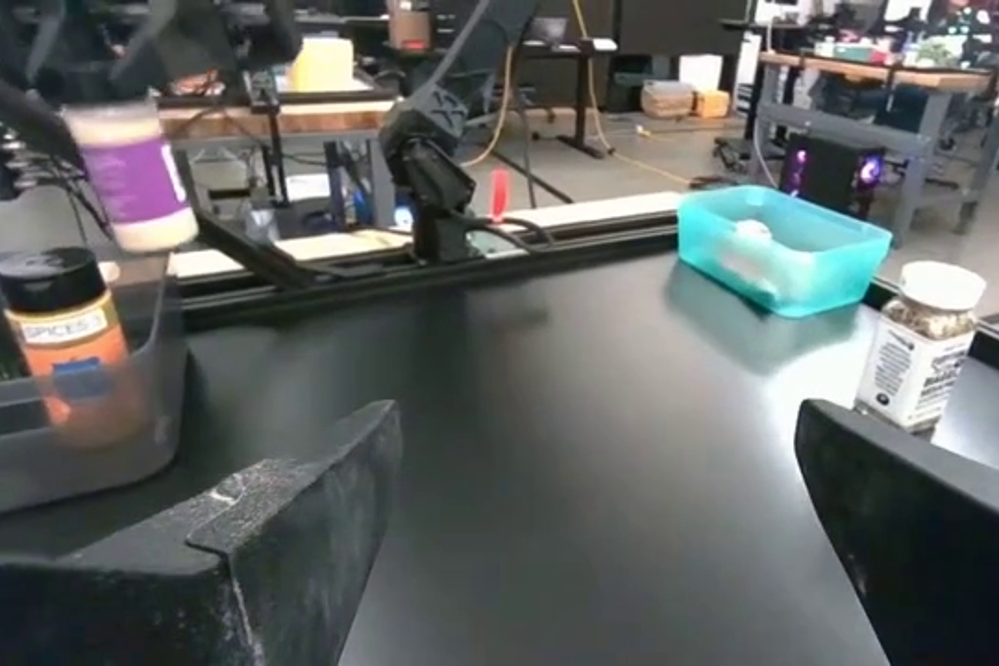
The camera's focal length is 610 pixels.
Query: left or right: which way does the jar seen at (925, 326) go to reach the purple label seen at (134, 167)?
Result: left
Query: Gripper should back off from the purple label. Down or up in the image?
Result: down
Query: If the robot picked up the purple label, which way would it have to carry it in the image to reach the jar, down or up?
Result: down
